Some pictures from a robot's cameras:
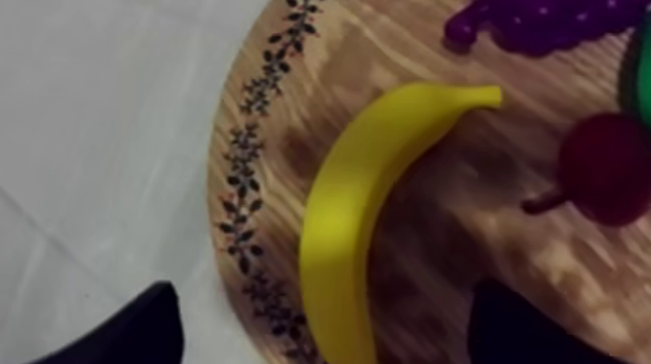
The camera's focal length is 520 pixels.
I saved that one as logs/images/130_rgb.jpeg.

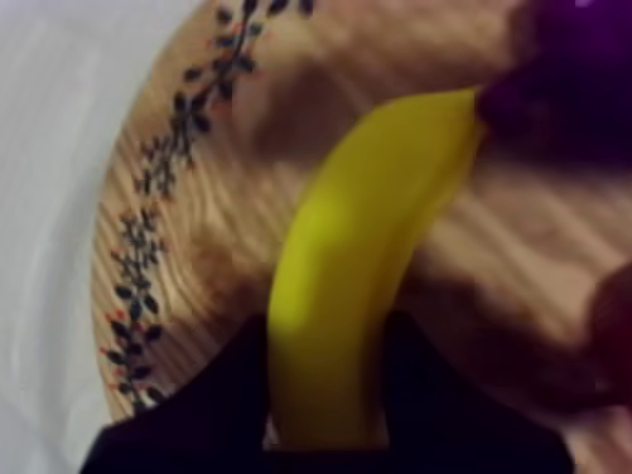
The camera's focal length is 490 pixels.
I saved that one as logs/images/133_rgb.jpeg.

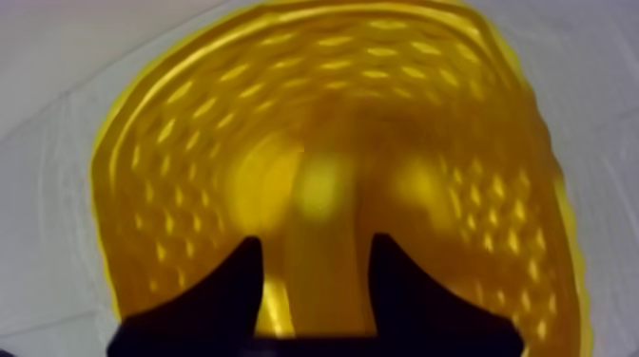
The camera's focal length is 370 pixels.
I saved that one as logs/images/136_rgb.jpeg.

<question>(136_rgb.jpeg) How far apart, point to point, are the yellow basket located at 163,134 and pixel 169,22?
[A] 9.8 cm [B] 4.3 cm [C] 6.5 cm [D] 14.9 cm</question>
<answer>D</answer>
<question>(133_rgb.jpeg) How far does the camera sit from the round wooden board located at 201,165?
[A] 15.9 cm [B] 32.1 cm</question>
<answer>A</answer>
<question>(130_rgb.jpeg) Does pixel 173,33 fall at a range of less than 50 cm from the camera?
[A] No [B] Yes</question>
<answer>B</answer>
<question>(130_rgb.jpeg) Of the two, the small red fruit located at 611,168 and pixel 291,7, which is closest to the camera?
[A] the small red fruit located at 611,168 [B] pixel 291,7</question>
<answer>A</answer>
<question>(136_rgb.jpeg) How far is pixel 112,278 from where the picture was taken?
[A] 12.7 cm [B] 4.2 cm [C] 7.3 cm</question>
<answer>A</answer>
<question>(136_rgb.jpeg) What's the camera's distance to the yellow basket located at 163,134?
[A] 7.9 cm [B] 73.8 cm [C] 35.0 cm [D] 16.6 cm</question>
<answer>D</answer>
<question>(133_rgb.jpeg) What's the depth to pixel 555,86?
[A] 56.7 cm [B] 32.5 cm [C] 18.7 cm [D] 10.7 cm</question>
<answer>D</answer>
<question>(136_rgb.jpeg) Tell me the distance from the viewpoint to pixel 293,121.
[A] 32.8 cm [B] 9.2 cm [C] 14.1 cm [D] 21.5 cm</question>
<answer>D</answer>
